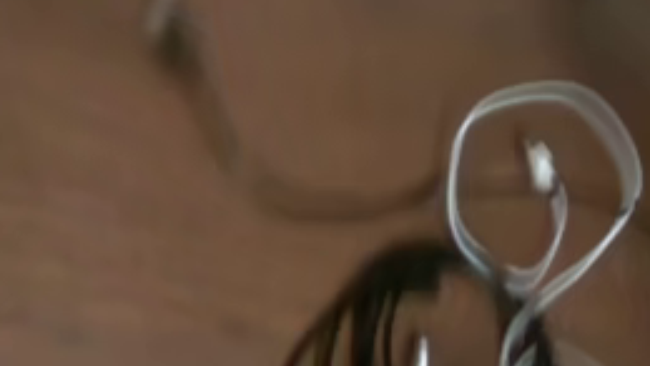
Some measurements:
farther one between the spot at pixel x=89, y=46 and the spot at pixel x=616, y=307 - the spot at pixel x=616, y=307
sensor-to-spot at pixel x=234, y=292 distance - 42.7cm
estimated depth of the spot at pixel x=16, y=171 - 38.0cm
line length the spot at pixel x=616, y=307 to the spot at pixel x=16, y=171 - 41.6cm
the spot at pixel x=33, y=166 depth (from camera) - 38.4cm
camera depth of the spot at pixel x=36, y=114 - 38.9cm
